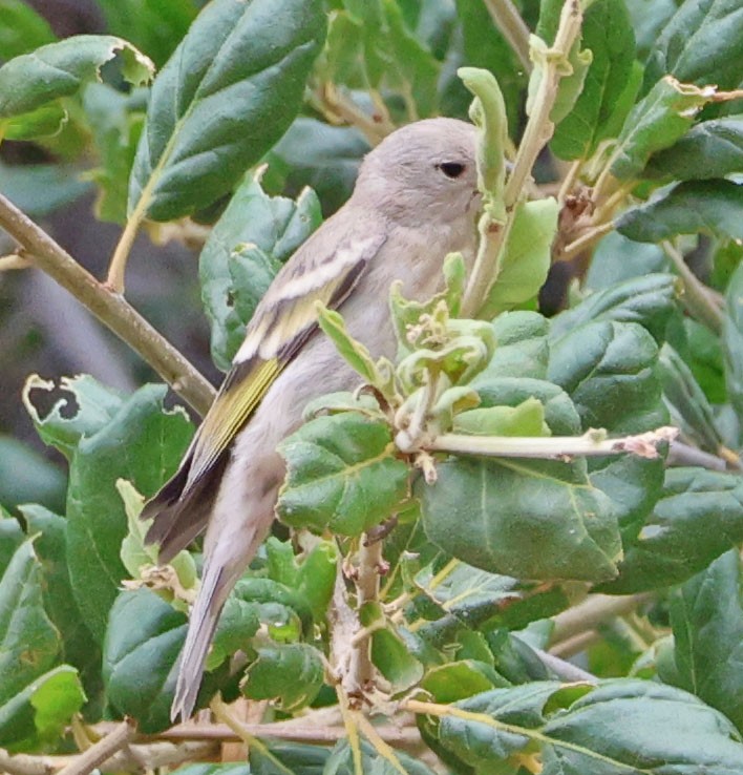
Operator: Can you tell me whether the surface at (682, 514) or the gray bird at (306, 362) is closer to the camera?
Robot: The surface at (682, 514), by the look of it.
Operator: Taking 200mm as the threshold, is the surface at (90, 476) beyond it from the camera? Return a boolean.
Robot: True
Operator: So how far away from us is the green leaf at (101, 501) in this picture?
Robot: It's 361mm away.
